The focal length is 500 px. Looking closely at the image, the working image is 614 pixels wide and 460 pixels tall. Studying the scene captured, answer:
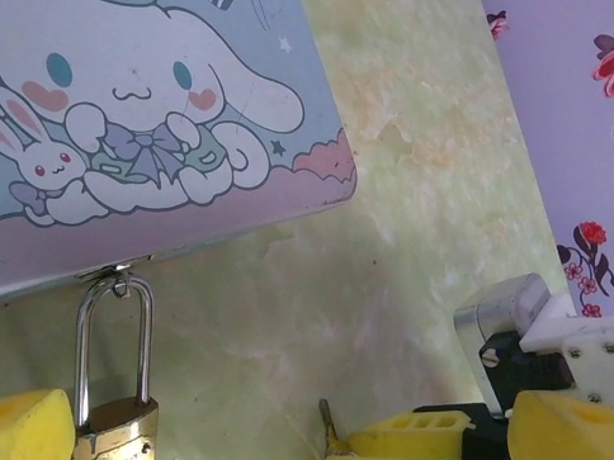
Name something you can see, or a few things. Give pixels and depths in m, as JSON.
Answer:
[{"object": "pastel cartoon tin", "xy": [107, 90], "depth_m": 0.118}, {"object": "tiny brass-gold padlock", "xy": [111, 447], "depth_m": 0.149}]

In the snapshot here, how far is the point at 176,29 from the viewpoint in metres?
0.139

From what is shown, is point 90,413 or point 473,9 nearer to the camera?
point 90,413

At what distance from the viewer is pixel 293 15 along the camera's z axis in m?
0.181

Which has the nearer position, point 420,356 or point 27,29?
point 27,29

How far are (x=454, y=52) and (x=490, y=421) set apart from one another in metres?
0.385

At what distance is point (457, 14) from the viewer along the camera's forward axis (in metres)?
0.530

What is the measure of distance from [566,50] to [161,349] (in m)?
0.610

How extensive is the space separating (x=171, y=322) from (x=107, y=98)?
10.6 centimetres

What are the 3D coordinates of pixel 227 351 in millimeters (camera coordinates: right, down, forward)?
(-34, 52, 214)

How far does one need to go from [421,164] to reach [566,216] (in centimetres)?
32.5

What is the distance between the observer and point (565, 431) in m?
0.079

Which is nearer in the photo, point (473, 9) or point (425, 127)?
point (425, 127)

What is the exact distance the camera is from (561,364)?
16.6cm

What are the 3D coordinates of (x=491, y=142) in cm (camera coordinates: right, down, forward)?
(18.2, -8.7, 50.1)

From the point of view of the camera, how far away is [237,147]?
0.145m

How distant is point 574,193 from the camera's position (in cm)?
60.9

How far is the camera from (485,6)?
0.662 meters
